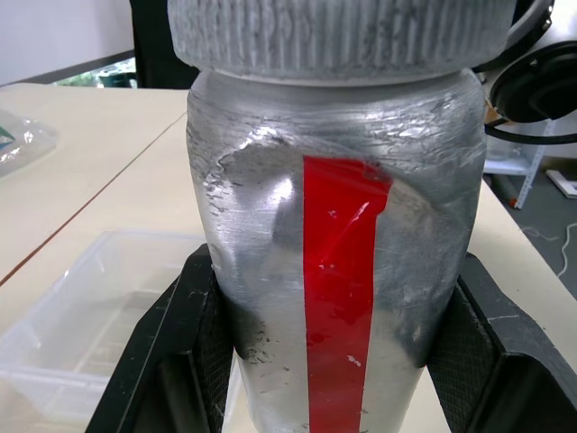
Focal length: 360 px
### Depth estimate for the silver-grey jar near 270,271, please. Use mm.
61

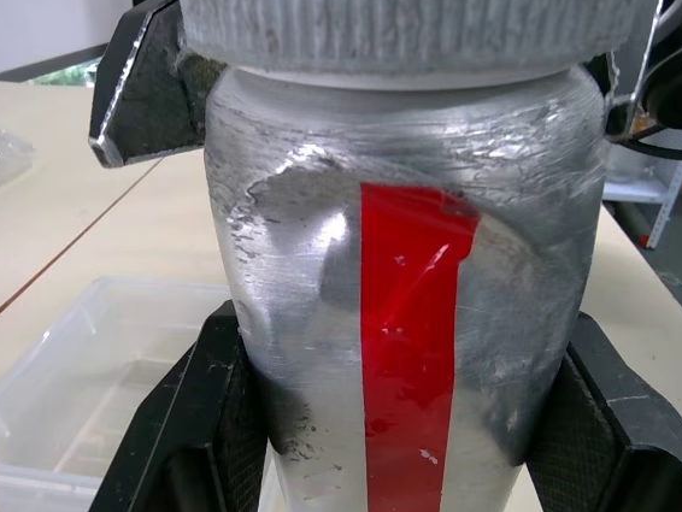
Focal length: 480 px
### Depth estimate for the point at 140,131, please. Use mm.
66

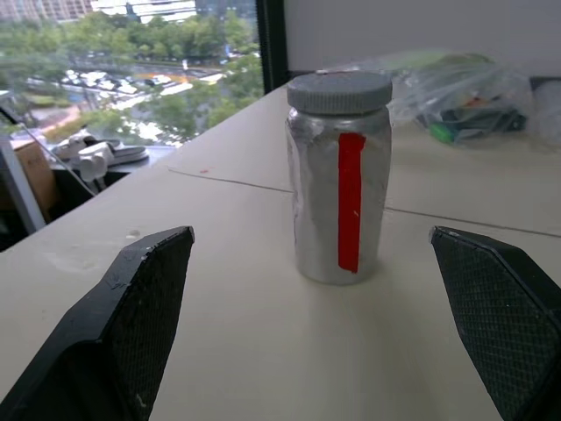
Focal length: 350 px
### Depth estimate for the jar near 340,189, please. Use mm.
161

